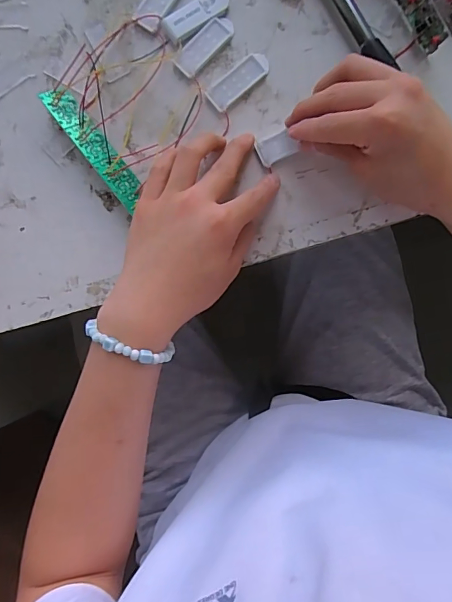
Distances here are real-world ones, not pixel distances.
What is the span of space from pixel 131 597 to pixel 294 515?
11.5 centimetres

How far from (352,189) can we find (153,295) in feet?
0.612

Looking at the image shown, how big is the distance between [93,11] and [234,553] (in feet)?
1.373

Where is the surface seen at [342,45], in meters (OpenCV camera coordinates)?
(0.096, -0.211, 0.358)

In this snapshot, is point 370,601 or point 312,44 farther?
point 312,44

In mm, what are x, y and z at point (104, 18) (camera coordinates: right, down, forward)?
(-100, -234, 359)

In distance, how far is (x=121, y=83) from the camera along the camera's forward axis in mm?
359

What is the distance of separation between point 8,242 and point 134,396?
0.552 ft

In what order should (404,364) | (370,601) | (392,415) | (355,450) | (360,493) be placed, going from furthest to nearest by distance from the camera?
(404,364), (392,415), (355,450), (360,493), (370,601)

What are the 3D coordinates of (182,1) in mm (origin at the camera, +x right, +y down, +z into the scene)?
(-36, -247, 358)

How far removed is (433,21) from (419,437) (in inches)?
12.82

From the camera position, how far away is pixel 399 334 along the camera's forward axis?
0.497 metres

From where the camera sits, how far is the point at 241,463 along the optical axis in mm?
380

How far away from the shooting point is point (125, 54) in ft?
1.176

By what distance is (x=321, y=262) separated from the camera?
1.635 feet

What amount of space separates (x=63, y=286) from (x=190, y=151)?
14.9 cm

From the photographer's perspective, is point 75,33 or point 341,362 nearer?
point 75,33

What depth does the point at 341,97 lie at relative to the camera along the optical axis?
0.294 meters

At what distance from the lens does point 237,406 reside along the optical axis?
554mm

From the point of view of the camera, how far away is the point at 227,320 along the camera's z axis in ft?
1.898

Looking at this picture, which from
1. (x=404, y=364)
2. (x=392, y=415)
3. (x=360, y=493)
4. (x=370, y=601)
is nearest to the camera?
(x=370, y=601)

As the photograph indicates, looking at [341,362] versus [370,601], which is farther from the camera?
[341,362]

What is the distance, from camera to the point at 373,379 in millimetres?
488
